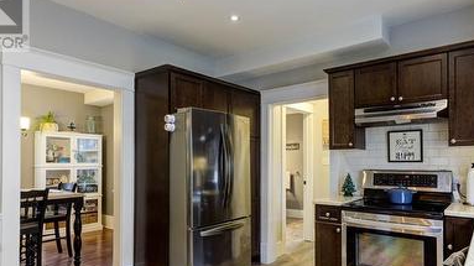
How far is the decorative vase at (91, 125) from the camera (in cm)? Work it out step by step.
Edges: (90, 115), (91, 133)
Real size ≈ 35.4 cm
Size in the image = √((91 − 90)² + (133 − 115)²) = 18 px
Focal length ≈ 320 px
Distance from the camera = focal length × real size / size in the image = 320 × 35.4 / 18 = 629.3 cm
